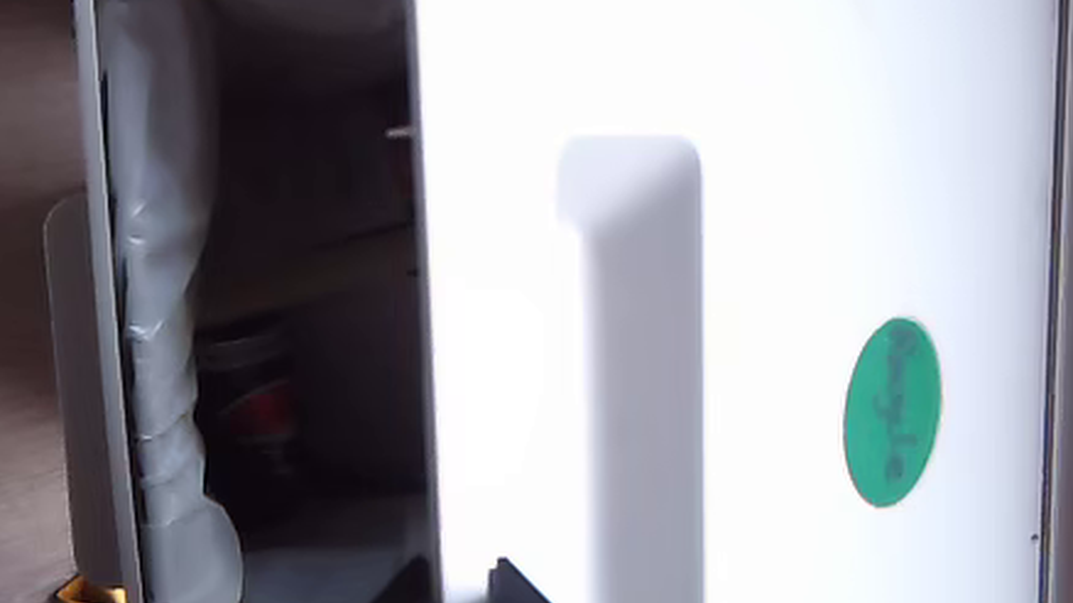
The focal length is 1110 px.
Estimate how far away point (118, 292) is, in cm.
24.2
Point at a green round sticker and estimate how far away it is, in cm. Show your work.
Pixel: (897, 386)
Edges: (882, 506), (902, 319)
Size in pixels = sqrt((902 - 882)**2 + (506 - 319)**2) = 188 px
True size ~ 3.6 cm
Depth = focal length * true size / size in pixels = 1110 * 3.6 / 188 = 21.3 cm
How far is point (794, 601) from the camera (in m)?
0.20
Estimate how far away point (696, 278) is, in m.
0.17
